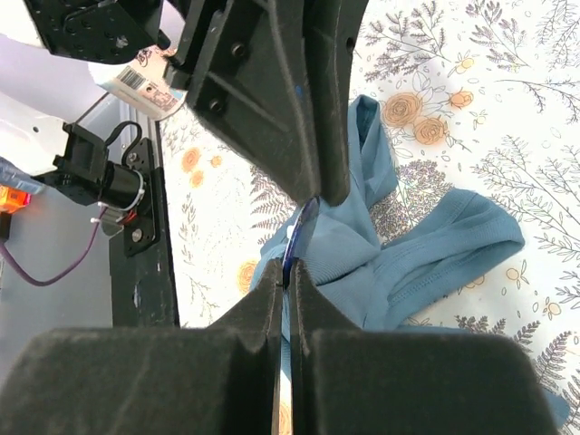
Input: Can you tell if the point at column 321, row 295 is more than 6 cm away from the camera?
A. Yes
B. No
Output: A. Yes
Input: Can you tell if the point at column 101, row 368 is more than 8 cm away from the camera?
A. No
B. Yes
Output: A. No
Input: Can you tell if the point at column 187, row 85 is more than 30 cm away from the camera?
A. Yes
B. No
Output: B. No
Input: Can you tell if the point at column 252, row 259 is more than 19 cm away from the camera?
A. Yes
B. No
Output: A. Yes
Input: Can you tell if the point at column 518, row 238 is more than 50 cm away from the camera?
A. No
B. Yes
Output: A. No
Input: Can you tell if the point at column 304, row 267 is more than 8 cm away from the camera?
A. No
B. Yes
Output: B. Yes
